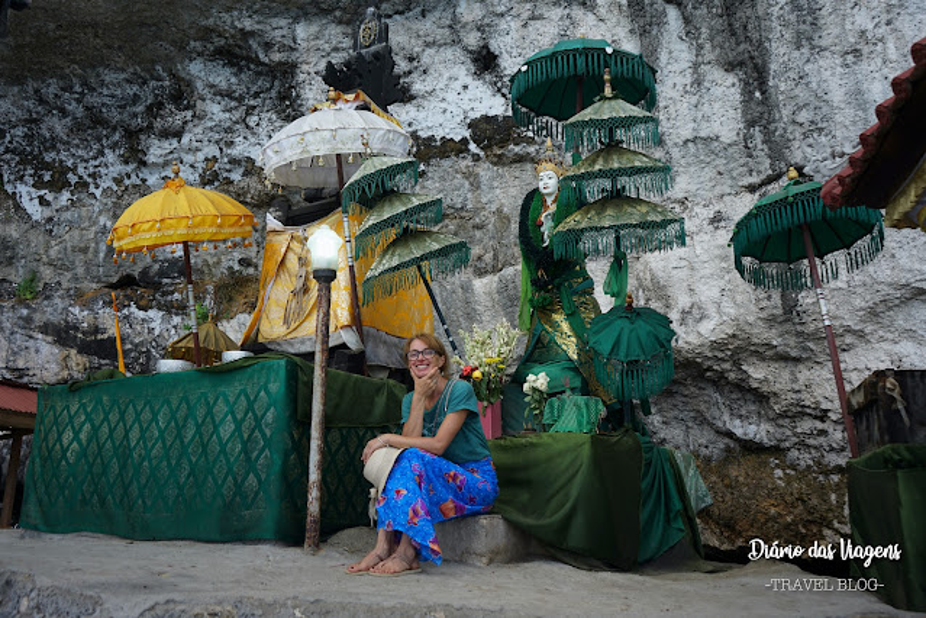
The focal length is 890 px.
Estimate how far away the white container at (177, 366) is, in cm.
629.7
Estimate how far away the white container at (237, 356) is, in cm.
600.8
